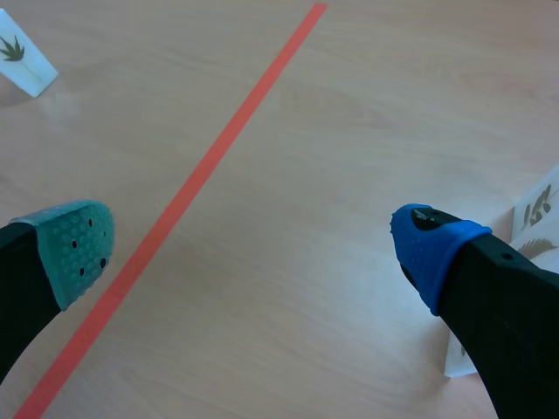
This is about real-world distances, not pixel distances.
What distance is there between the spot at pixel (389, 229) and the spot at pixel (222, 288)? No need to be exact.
163 millimeters
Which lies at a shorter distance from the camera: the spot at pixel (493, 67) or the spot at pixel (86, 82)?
the spot at pixel (493, 67)
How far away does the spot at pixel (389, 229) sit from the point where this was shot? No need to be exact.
318 millimeters
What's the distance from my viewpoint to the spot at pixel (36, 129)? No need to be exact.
430 millimeters
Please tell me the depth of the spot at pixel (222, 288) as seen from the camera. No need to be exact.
306 millimeters
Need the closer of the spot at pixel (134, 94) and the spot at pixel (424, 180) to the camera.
the spot at pixel (424, 180)
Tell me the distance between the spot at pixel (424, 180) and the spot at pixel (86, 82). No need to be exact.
456 millimeters
